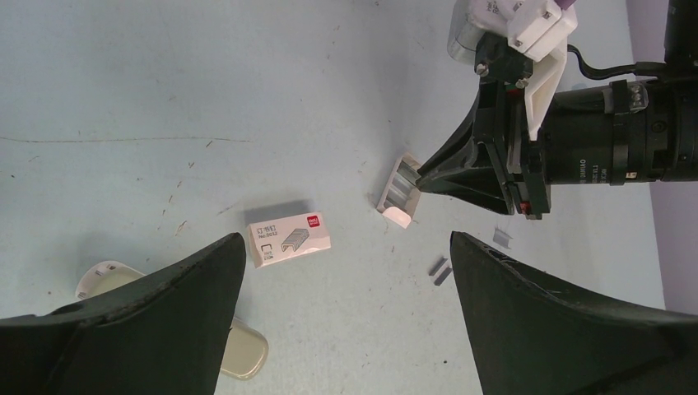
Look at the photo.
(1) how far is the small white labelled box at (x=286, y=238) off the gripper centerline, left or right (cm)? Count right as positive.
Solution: -4.3
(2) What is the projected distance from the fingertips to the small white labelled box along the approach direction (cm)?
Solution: 5.5
